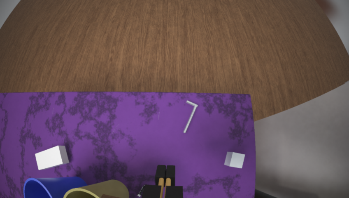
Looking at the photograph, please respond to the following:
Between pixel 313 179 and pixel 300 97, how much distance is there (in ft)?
4.05

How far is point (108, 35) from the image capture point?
1.22m

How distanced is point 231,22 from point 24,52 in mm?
2678

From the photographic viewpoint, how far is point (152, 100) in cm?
25.0

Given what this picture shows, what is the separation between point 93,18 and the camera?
1.30 m

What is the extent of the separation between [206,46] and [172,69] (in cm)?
38.7

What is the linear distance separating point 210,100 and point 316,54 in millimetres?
2403

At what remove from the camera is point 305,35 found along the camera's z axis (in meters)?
1.45

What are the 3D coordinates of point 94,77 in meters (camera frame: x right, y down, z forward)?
(-0.665, -0.179, 1.076)

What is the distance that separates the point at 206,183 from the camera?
21.0cm

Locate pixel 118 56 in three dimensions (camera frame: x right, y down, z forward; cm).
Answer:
(-47.3, -35.5, 114.1)

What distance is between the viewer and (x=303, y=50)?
4.368 ft

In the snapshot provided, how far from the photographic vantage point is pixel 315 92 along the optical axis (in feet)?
3.77

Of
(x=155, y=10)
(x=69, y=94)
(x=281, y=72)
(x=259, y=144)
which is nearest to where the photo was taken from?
(x=69, y=94)

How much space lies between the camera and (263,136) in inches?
24.26

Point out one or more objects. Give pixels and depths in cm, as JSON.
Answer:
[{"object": "hex key", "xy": [191, 116], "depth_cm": 24.0}, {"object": "bolt", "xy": [140, 191], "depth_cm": 19.7}, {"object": "cup", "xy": [51, 186], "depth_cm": 11.2}, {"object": "block", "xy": [235, 159], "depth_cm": 20.2}]

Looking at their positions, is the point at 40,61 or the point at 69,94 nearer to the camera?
the point at 69,94

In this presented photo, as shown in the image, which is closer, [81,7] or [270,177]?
[270,177]
